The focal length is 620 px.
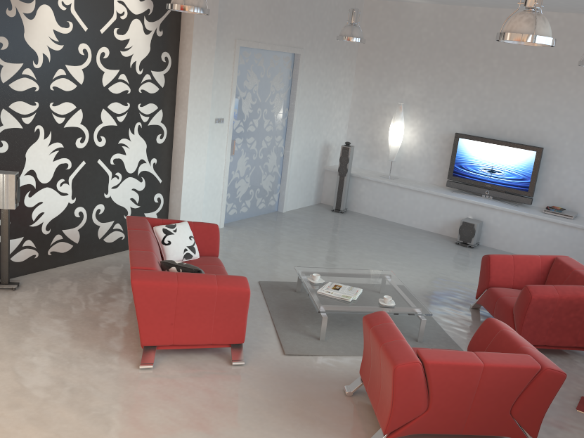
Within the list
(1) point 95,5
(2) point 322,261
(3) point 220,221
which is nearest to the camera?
(1) point 95,5

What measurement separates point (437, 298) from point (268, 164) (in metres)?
3.66

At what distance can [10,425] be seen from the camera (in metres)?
3.99

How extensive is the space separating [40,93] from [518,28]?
14.4 feet

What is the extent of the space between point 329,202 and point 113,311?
5686 mm

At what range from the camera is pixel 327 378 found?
4.97 m

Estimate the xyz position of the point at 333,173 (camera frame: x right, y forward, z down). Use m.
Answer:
(0.72, 10.70, -0.79)

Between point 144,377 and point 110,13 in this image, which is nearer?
point 144,377

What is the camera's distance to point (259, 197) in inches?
375

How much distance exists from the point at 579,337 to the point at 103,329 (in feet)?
14.1

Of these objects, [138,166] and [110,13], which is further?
[138,166]

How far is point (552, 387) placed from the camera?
3965 mm

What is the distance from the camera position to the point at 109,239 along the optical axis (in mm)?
7149

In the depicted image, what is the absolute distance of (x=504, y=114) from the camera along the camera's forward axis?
9500mm

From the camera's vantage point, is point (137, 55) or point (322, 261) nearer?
point (137, 55)

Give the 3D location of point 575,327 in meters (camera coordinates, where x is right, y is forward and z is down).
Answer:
(2.63, 5.68, 1.00)

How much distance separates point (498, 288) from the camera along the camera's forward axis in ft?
20.7

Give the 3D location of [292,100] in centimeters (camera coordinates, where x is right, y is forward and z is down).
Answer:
(1, 954, -181)

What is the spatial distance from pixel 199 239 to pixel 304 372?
1958 mm

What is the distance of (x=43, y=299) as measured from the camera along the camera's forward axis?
19.2 feet

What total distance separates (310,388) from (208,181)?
414 centimetres

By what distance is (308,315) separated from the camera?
612 cm

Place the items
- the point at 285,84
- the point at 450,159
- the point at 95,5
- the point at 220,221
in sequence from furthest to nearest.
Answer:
the point at 450,159, the point at 285,84, the point at 220,221, the point at 95,5
